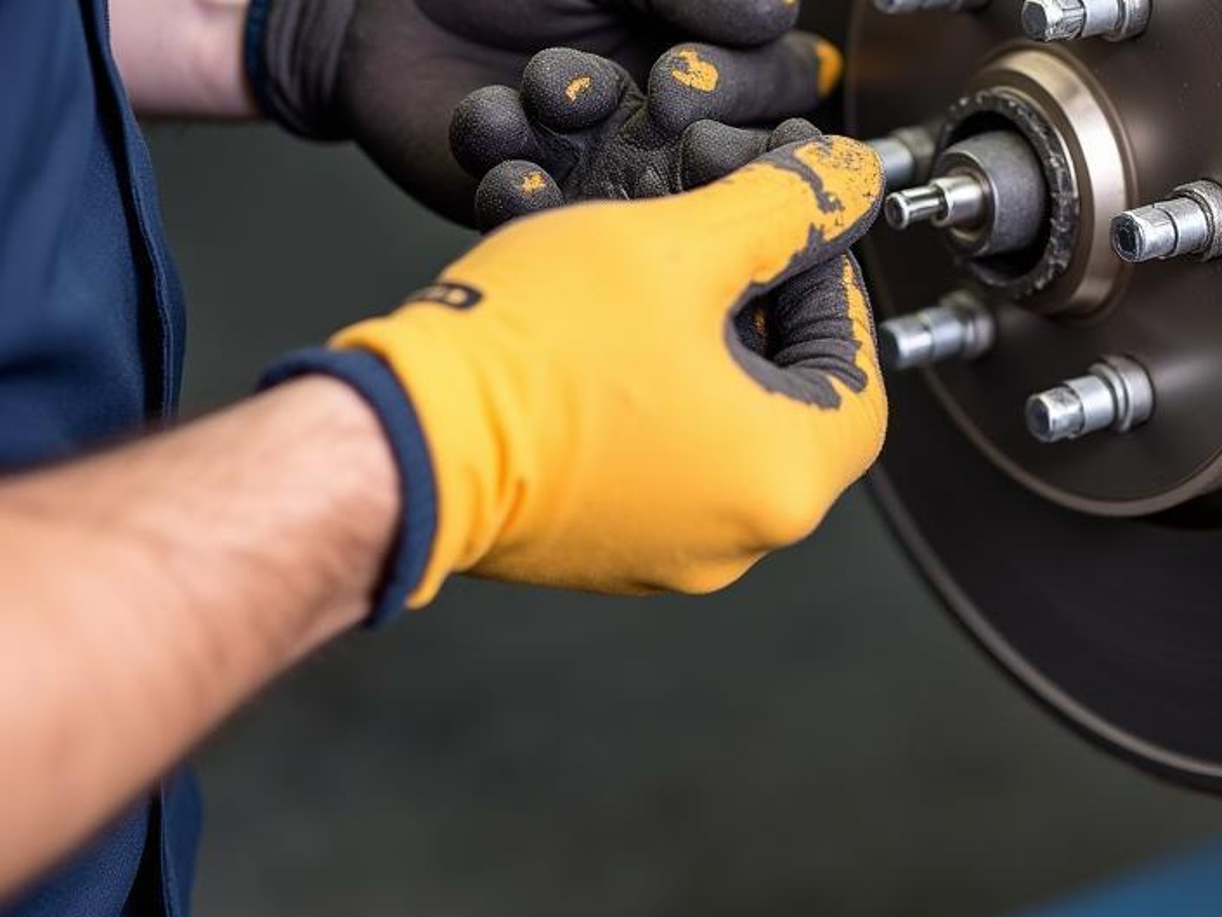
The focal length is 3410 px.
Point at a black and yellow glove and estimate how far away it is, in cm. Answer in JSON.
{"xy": [630, 383], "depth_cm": 78.7}
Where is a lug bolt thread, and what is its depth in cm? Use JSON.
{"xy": [1092, 401], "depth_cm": 88.0}
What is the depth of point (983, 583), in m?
0.99
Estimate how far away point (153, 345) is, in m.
0.88
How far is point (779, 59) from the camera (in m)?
0.94
